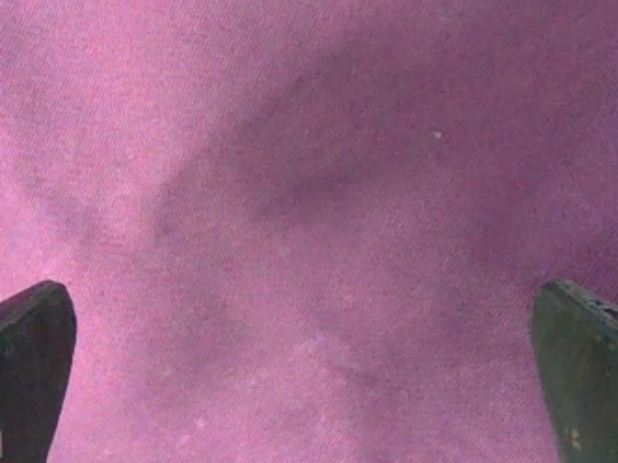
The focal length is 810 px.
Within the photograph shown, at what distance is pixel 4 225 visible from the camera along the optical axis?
18.3 cm

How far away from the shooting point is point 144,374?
0.615ft

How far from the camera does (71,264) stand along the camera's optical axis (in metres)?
0.182

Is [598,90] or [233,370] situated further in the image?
[233,370]

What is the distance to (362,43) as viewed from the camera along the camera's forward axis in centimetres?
14.9

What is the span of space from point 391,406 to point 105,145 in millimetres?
82

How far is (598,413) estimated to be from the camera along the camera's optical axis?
4.60 inches

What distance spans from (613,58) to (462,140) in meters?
0.030

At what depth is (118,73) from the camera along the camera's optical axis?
0.537 ft

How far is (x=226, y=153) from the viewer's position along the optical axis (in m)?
0.164

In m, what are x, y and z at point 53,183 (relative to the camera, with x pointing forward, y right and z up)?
(0.176, -0.056, 0.011)

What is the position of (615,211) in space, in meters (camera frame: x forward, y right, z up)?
(0.148, 0.056, 0.004)

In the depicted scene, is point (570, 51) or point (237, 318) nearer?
point (570, 51)

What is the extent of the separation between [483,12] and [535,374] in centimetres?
7.2

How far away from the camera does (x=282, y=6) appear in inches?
5.93

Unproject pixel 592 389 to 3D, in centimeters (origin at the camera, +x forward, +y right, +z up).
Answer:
(11.9, 4.2, -2.3)

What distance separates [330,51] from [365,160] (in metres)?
0.022

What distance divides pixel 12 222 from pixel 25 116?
26 mm

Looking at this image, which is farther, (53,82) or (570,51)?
(53,82)

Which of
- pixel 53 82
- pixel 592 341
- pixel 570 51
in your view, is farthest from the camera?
pixel 53 82

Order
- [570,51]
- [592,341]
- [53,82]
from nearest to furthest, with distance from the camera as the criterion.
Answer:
[592,341]
[570,51]
[53,82]

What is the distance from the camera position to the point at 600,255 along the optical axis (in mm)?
151

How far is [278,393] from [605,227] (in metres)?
0.078
